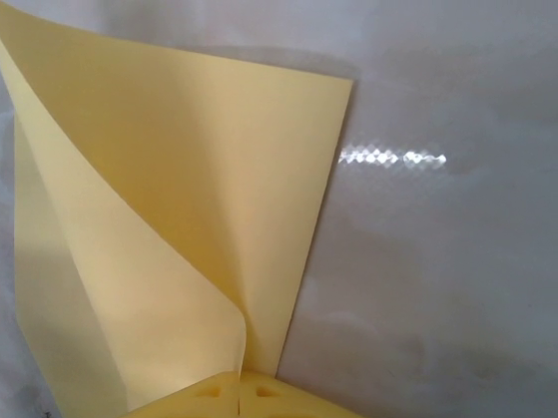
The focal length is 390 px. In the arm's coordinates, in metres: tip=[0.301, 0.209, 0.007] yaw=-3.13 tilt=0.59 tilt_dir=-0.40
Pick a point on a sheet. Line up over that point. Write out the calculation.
Sheet: at (308, 180)
Where the gripper would land: (245, 388)
Error right in the image ≈ 0.017 m
Error up in the image ≈ 0.051 m
Image right, in the arm's axes = (cos(yaw), sin(yaw)) = (cos(-3.13), sin(-3.13)) = (-1.000, -0.012)
Image up, in the arm's axes = (-sin(yaw), cos(yaw)) = (0.012, -1.000)
Move = error right * image right + error up * image up = 0.017 * (-1.000, -0.012) + 0.051 * (0.012, -1.000) = (-0.016, -0.051) m
Target = tip + move = (0.301, 0.209) + (-0.016, -0.051) = (0.285, 0.158) m
Distance to move = sqrt((-0.016)^2 + (-0.051)^2) = 0.053 m
Already lined up (within 0.02 m)? 0.053 >= 0.02, so no
